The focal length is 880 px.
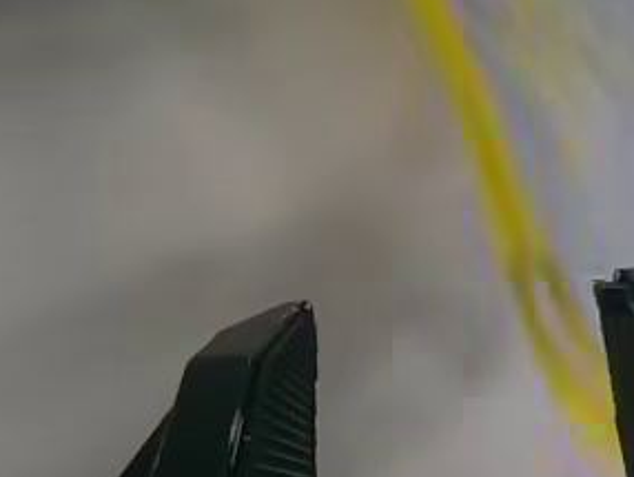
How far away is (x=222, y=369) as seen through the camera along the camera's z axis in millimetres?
82

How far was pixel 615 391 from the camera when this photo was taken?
0.095 meters

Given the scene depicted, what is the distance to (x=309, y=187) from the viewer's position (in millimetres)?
155

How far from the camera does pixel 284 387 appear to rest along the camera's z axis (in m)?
0.088

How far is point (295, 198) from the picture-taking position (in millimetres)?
154

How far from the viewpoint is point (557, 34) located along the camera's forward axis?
0.205 meters

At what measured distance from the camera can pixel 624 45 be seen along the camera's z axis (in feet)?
0.725
